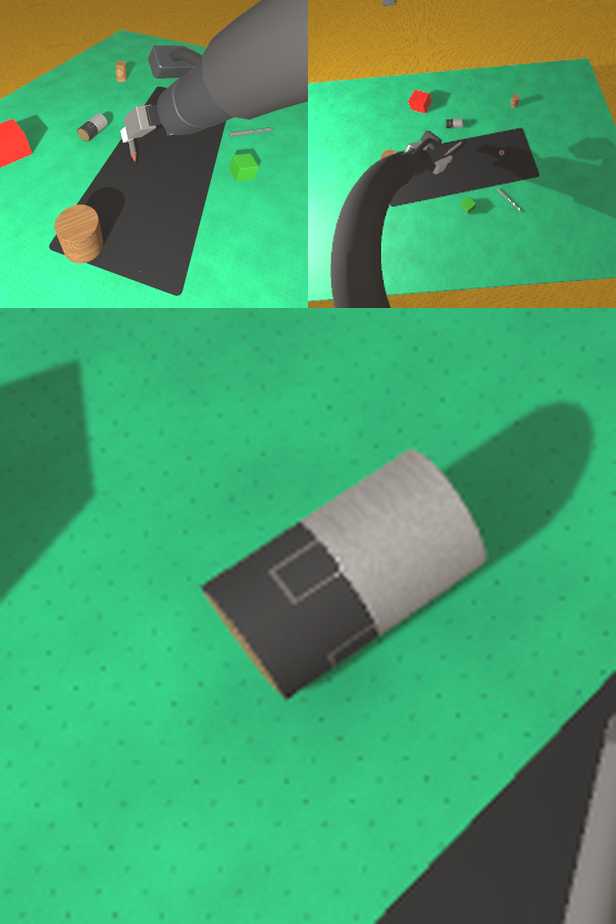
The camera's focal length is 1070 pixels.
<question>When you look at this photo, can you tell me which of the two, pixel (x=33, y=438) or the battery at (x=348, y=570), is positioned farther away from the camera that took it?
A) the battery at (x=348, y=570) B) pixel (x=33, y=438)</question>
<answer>B) pixel (x=33, y=438)</answer>
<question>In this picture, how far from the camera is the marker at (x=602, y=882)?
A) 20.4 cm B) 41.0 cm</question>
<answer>A) 20.4 cm</answer>
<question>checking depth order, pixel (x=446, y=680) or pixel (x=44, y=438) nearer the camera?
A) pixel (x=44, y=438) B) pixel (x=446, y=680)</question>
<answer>B) pixel (x=446, y=680)</answer>
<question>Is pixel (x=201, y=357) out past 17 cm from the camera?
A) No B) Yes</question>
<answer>B) Yes</answer>
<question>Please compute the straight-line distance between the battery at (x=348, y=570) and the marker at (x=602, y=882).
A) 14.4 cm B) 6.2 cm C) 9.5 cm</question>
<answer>C) 9.5 cm</answer>
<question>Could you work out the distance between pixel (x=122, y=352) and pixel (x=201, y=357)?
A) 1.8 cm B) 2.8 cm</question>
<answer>B) 2.8 cm</answer>
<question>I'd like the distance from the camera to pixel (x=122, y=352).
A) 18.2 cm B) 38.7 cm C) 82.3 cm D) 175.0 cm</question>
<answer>B) 38.7 cm</answer>
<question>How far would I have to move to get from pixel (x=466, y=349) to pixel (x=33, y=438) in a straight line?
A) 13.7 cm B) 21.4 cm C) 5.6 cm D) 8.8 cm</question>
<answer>A) 13.7 cm</answer>
